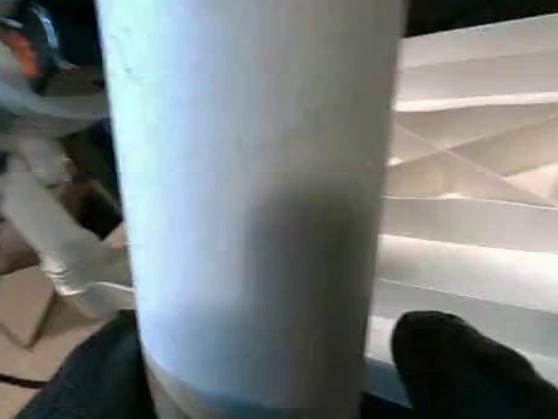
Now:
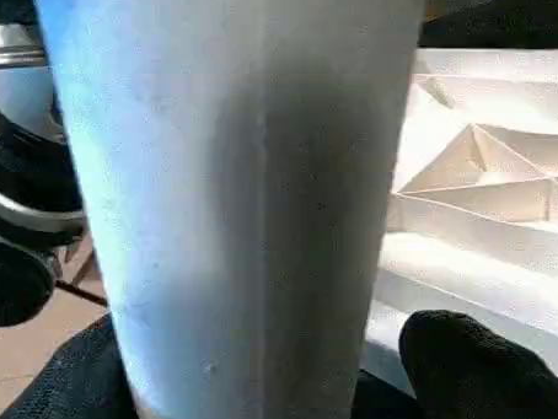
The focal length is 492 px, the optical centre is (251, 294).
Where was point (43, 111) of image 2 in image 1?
out of view
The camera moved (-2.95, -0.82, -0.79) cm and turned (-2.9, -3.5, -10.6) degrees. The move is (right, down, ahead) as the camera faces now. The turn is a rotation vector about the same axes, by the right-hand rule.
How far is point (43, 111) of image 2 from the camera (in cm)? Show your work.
Match in image 1: out of view, so can't triangulate
Estimated depth ~ 21.0 cm
